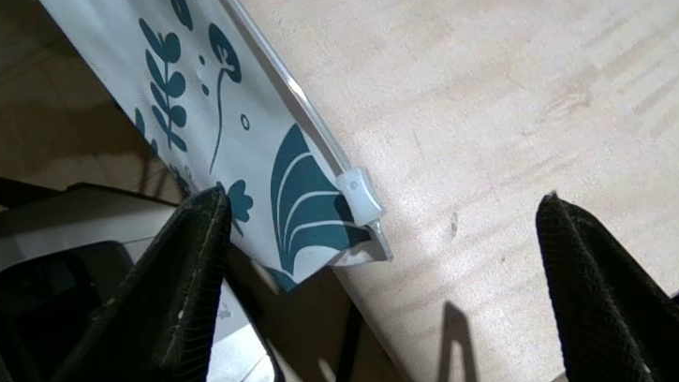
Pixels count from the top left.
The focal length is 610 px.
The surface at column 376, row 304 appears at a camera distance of 10 in.
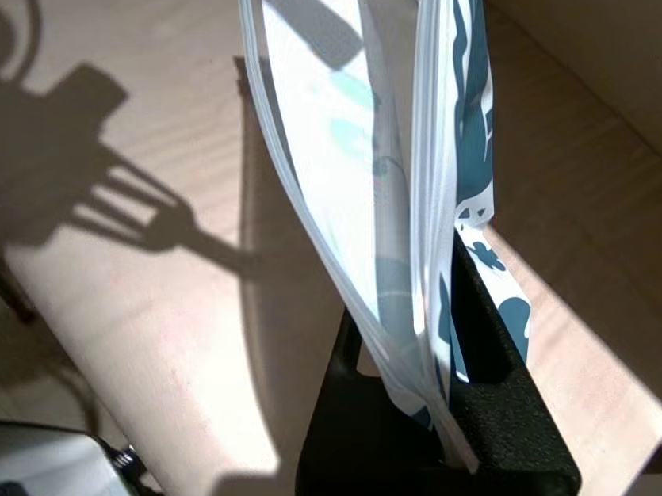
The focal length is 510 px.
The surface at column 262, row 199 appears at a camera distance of 11 in.
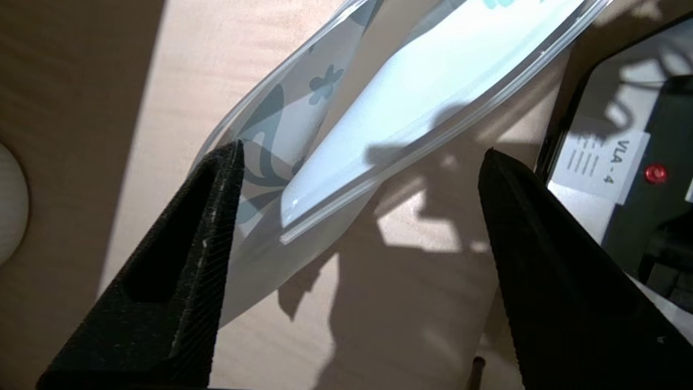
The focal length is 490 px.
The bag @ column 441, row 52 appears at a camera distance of 5 in.
